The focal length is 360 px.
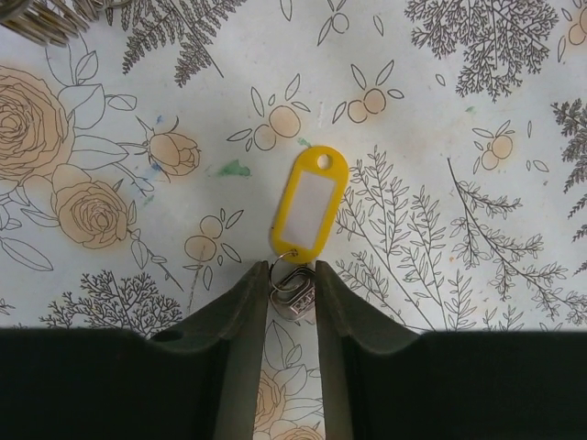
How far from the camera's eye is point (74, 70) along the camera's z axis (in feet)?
0.412

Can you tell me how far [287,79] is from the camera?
0.136 meters

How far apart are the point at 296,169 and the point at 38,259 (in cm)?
10.7

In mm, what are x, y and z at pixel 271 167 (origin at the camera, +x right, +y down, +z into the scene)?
(-9, -22, 143)

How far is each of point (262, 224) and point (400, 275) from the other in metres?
0.067

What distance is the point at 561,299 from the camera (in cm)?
17.8

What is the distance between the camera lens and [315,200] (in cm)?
14.9

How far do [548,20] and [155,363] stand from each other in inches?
7.28

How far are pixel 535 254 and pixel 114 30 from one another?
200 millimetres

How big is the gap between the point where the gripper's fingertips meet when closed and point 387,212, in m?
0.048

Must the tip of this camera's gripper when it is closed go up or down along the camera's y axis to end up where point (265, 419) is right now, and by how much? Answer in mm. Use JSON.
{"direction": "down", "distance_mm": 75}

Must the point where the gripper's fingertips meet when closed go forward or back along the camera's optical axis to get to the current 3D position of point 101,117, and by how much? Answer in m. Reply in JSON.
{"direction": "back", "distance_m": 0.019}

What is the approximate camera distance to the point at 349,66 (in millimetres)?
138

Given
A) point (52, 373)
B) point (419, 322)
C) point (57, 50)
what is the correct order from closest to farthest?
point (52, 373) → point (57, 50) → point (419, 322)

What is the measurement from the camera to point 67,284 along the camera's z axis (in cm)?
14.3

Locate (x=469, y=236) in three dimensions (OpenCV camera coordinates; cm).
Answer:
(7.9, 0.5, 16.2)

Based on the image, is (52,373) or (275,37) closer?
(52,373)

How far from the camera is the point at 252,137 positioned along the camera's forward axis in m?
0.139

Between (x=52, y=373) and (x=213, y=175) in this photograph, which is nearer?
(x=52, y=373)

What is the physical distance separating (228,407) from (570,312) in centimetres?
19.2

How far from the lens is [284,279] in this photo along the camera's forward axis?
15.5 centimetres

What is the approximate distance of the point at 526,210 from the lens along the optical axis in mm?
163

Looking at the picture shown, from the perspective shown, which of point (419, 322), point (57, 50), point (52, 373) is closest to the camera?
point (52, 373)

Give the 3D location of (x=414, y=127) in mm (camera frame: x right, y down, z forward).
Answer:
(49, -39, 147)

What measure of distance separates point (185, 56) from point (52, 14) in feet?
0.146

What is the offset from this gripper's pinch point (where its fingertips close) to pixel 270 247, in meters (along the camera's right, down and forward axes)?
(-0.009, -0.010, 0.002)

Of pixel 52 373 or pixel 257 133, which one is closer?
pixel 52 373
